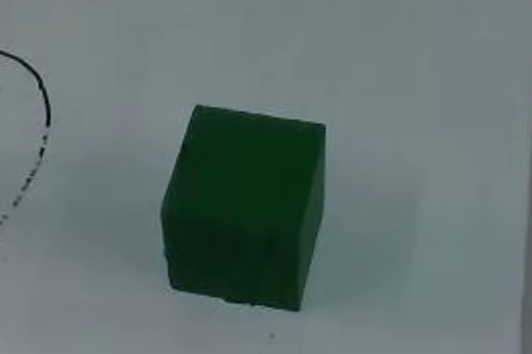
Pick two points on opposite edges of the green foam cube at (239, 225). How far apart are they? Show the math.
True span ~ 6.7 cm
Edge pixels: (227, 299), (258, 114)
Span in pixels = sqrt((258 - 227)**2 + (299 - 114)**2) = 188 px
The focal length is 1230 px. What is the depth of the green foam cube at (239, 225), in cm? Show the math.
Depth = focal length * true span / span in pixels = 1230 * 6.7 / 188 = 43.8 cm
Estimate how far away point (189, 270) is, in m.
0.432
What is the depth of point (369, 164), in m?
0.482
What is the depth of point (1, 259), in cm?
45.7
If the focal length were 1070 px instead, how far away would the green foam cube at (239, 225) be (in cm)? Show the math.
Depth = focal length * true span / span in pixels = 1070 * 6.7 / 188 = 38.1 cm
